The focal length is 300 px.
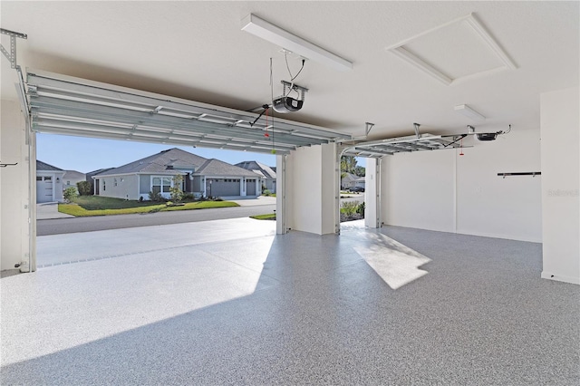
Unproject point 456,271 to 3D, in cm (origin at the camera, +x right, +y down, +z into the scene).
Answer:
(242, 114, 436)

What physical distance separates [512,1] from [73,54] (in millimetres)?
3722

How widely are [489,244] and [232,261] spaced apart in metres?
5.39

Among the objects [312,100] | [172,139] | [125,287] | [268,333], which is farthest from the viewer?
[172,139]

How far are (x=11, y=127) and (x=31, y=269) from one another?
2101 millimetres

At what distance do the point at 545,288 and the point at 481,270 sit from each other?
33.0 inches

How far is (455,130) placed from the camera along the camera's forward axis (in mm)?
6926

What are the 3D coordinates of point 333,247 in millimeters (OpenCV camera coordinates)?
(883, 1101, 6027)

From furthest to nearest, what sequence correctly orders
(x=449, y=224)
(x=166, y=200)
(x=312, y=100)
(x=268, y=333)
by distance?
(x=166, y=200) → (x=449, y=224) → (x=312, y=100) → (x=268, y=333)

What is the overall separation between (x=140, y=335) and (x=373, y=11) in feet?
10.4

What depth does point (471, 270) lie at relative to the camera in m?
4.41

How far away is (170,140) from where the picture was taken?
5828 millimetres

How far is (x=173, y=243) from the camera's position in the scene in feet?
22.6

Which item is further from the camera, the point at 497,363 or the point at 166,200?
the point at 166,200

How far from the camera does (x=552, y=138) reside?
13.1 feet

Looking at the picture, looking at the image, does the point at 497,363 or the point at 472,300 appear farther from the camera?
the point at 472,300

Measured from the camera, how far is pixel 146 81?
367cm

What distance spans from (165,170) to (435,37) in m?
18.1

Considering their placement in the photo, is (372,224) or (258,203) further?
(258,203)

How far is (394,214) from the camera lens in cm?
927

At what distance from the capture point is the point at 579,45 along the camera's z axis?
108 inches

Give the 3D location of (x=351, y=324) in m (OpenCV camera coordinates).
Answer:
(0.55, 1.18, 2.69)

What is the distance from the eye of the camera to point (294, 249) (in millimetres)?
5883
